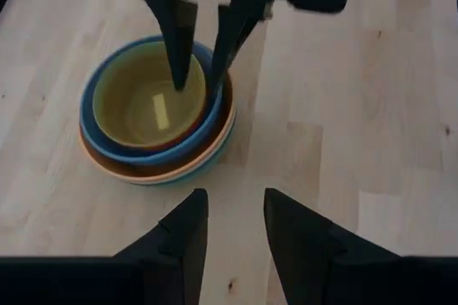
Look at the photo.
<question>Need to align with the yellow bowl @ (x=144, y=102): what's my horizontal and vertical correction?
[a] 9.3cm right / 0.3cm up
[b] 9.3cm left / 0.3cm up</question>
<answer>b</answer>
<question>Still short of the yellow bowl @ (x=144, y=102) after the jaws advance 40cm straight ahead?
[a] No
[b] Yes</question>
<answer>a</answer>
